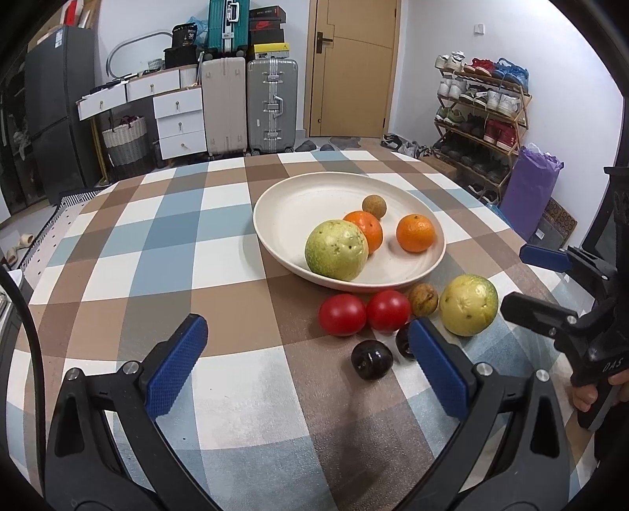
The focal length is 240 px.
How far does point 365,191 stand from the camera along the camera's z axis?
0.311 m

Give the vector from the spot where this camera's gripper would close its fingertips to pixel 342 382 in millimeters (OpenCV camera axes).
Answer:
(23, 53, 5)

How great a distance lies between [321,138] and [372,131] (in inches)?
23.79

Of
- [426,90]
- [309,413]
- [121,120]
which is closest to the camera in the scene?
[309,413]

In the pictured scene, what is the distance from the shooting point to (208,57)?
113.8 cm

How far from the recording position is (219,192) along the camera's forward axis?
0.316 metres

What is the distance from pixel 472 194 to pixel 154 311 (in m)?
1.682

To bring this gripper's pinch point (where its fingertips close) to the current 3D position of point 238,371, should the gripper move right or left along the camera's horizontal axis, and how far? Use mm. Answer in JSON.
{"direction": "left", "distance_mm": 45}

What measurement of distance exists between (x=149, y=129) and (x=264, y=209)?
6.024 feet

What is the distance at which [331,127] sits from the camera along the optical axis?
2170 mm

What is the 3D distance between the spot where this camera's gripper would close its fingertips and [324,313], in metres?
0.028

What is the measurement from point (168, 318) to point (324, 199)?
0.723ft

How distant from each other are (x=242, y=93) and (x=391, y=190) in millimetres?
1511

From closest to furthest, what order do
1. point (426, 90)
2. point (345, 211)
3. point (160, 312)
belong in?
1. point (160, 312)
2. point (345, 211)
3. point (426, 90)

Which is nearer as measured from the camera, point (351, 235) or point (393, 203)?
point (351, 235)

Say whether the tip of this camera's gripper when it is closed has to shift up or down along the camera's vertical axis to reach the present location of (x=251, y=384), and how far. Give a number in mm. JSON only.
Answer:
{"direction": "down", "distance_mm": 53}

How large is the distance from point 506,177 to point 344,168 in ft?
4.415

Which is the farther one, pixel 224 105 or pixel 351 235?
pixel 224 105

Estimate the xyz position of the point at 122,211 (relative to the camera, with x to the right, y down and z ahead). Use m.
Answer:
(-0.272, -0.050, 0.276)

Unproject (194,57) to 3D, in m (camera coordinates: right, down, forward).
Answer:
(-0.765, -1.277, 1.131)

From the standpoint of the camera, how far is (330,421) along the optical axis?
0.115 metres

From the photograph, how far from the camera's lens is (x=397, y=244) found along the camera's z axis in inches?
9.47

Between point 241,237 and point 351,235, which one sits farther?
point 241,237

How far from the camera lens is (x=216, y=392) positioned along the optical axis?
0.406 feet

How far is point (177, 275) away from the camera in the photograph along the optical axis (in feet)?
0.645

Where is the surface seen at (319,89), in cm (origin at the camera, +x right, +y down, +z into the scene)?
(11.3, -144.0, 189.3)

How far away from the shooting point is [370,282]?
0.652ft
